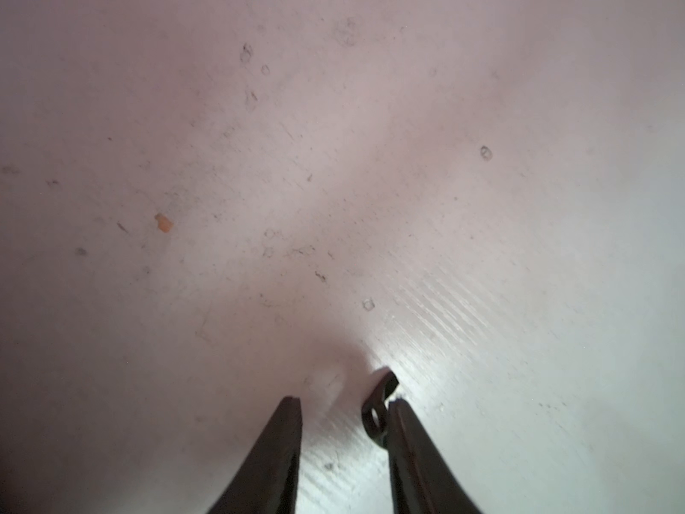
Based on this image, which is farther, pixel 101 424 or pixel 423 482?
pixel 101 424

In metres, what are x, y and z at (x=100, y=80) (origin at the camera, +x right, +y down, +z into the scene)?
(-0.078, -0.053, 0.091)

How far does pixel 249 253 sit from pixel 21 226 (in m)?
0.07

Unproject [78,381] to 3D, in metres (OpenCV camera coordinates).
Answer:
(-0.082, 0.036, 0.090)

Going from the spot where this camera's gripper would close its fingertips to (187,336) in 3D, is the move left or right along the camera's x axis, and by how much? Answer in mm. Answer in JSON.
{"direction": "left", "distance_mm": 52}

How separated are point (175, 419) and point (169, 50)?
0.12 meters

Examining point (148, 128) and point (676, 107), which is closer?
point (148, 128)

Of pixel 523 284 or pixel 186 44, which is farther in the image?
pixel 523 284

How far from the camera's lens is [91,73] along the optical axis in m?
0.09

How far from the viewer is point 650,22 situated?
0.13 metres

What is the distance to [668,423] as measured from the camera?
13.3 cm

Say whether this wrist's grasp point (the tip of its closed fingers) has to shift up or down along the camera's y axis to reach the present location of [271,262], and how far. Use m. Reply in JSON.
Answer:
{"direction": "up", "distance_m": 0.047}

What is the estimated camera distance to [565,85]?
12.4cm

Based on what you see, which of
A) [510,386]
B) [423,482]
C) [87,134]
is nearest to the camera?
[423,482]

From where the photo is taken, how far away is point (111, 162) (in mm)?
92

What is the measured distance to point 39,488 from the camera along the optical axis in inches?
3.46

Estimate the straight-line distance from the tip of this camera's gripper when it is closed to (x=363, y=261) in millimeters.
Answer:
50

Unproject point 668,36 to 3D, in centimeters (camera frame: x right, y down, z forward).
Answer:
(15.7, -10.0, 13.6)

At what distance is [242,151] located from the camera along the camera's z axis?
9.9 centimetres

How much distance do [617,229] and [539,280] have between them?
47 millimetres

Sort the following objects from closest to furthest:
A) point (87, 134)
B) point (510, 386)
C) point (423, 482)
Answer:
point (423, 482), point (87, 134), point (510, 386)

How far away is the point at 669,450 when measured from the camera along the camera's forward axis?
13.3cm

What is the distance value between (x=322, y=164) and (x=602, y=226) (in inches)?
4.95

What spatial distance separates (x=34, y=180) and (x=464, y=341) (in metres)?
0.15

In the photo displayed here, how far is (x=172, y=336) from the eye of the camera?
0.312 ft

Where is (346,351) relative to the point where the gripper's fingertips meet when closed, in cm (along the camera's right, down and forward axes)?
(0.1, -1.7, 1.0)
